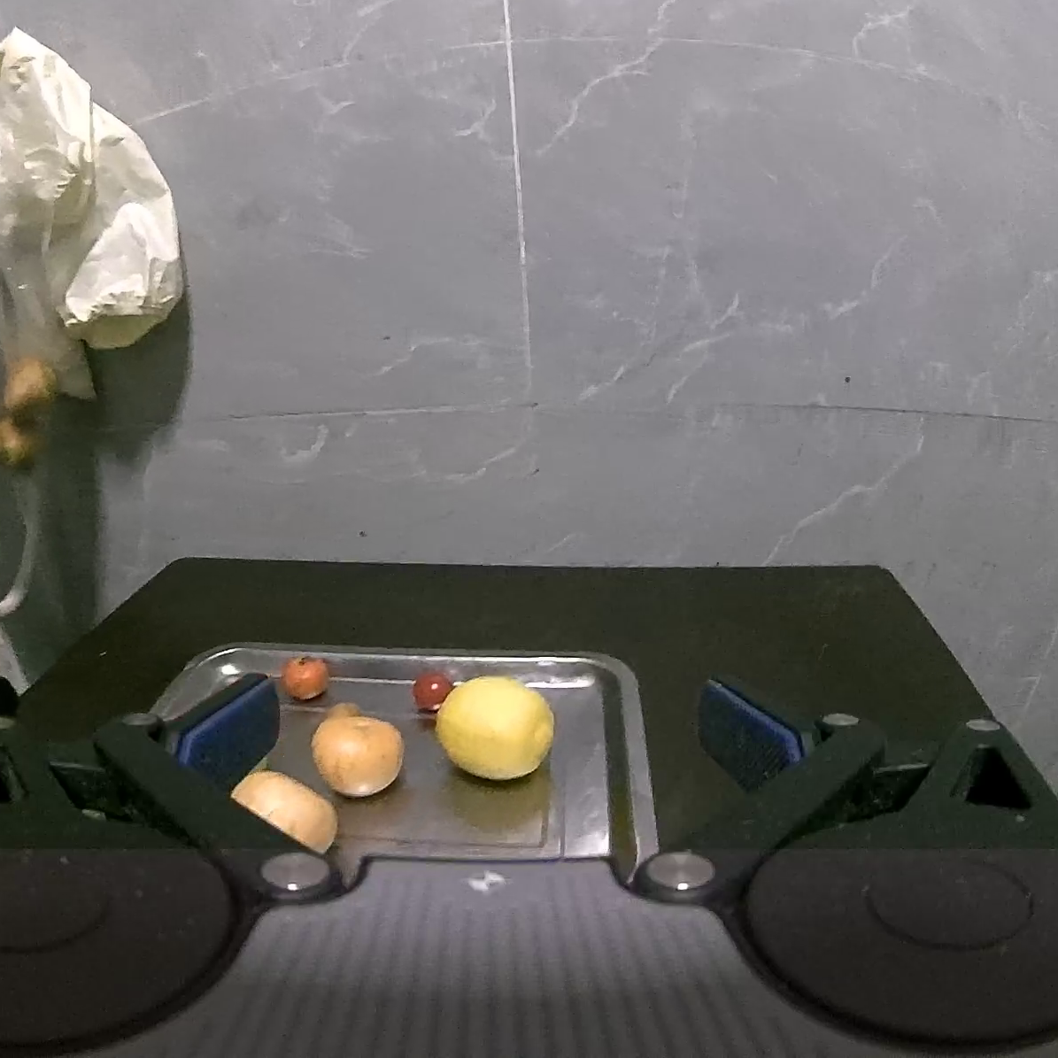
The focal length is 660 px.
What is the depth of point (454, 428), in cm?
50.4
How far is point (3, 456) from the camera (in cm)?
43.9
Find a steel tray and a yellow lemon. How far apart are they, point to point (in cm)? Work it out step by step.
Steel tray: pixel (620, 722), depth ≈ 34.1 cm
Yellow lemon: pixel (496, 726), depth ≈ 30.1 cm
Gap across the image ≈ 6.8 cm
Depth gap = 34.1 - 30.1 = 4.0 cm
Straight-line distance = √(gap across the image² + depth gap²) = √(6.8² + 4.0²) = 7.9 cm
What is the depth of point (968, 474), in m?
0.44
